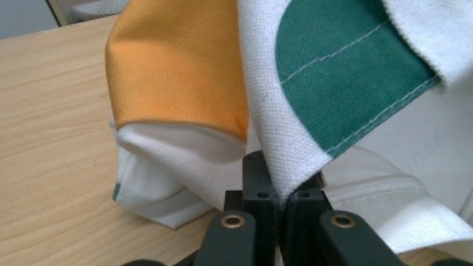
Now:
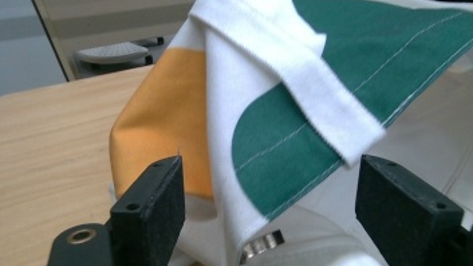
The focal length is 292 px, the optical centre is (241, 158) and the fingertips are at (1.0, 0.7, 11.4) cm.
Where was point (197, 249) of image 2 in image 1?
[216, 194]
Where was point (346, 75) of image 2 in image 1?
out of view
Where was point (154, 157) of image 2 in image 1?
[163, 78]
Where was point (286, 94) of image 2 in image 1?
out of view
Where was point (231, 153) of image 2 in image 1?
[274, 58]
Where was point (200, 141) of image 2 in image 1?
[220, 61]
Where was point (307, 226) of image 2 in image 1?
[355, 165]
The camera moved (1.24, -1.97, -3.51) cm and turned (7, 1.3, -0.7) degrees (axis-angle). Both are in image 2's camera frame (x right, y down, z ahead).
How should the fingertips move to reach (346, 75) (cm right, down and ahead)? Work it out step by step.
Same point in image 1: out of view, so can't triangulate
Depth ≈ 14.2 cm
Right of the camera = (x - centre x) * depth / focal length = (346 - 241) * 14.2 / 292 = 5.1 cm
Down from the camera = (y - centre y) * depth / focal length = (75 - 158) * 14.2 / 292 = -4.0 cm
From the fingertips = (right, down, depth) - fingertips = (5.1, -4.0, 14.2) - (1.0, 0.7, 11.4) = (4.1, -4.7, 2.8) cm
Between the fingers? no
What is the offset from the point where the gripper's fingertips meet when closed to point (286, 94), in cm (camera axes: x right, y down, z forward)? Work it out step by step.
Same point in image 1: out of view, so can't triangulate
Depth ≈ 14.0 cm
Right of the camera = (x - centre x) * depth / focal length = (286 - 241) * 14.0 / 292 = 2.2 cm
Down from the camera = (y - centre y) * depth / focal length = (94 - 158) * 14.0 / 292 = -3.1 cm
From the fingertips = (right, down, depth) - fingertips = (2.2, -3.1, 14.0) - (1.0, 0.7, 11.4) = (1.2, -3.8, 2.6) cm
Between the fingers? no
